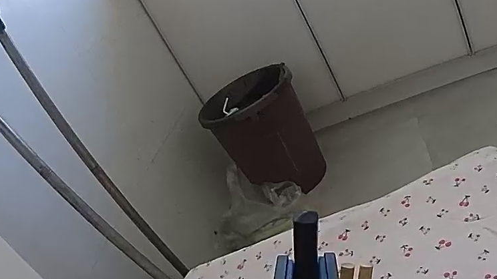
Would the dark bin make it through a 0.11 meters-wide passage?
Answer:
no
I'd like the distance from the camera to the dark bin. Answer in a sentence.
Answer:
The dark bin sits about 0.974 meters away.
